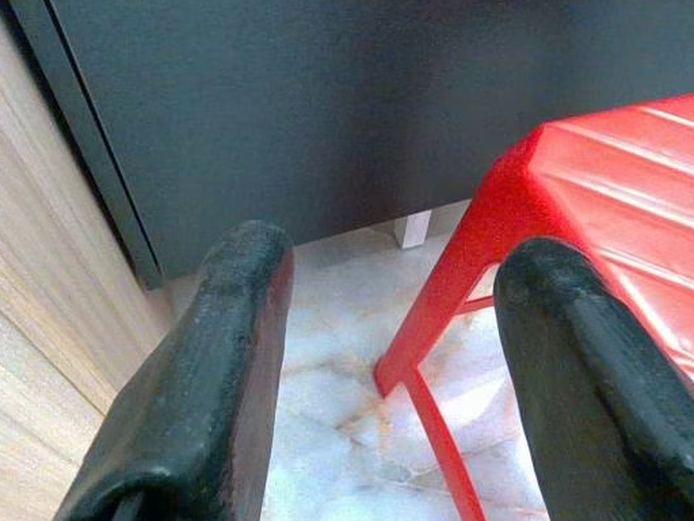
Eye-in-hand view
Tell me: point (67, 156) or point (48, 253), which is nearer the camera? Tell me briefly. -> Point (48, 253).
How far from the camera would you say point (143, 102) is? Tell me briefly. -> I'd say 14.9 inches.
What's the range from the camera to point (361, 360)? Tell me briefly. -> I'd estimate 29.4 inches.
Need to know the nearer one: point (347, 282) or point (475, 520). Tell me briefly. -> Going with point (475, 520).
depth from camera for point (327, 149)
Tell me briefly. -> Estimated at 18.8 inches.
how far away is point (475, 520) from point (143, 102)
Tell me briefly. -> Roughly 17.8 inches.
